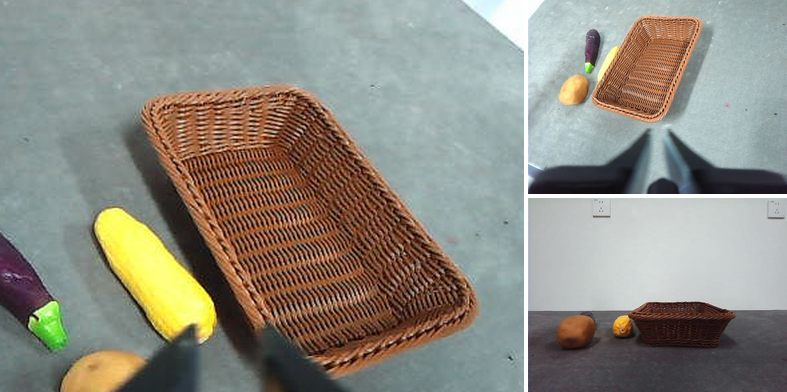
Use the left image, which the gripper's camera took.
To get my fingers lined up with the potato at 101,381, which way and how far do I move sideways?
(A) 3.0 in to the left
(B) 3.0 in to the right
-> A
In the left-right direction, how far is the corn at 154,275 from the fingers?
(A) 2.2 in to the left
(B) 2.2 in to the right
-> A
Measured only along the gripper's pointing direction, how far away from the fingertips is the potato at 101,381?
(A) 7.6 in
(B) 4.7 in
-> A
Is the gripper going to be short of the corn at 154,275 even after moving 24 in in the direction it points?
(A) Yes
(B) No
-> B
